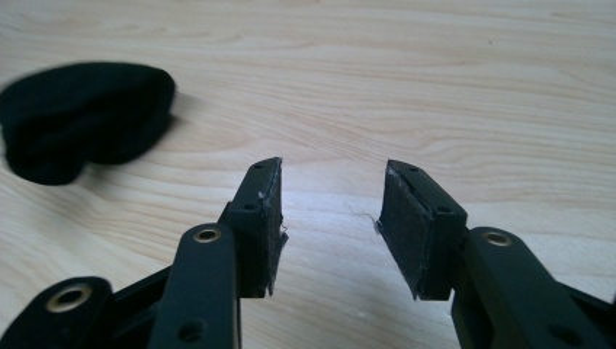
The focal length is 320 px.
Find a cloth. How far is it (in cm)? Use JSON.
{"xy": [83, 121], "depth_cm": 17.0}
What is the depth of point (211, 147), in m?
0.19
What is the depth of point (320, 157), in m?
0.17
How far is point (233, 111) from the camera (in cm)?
20.5
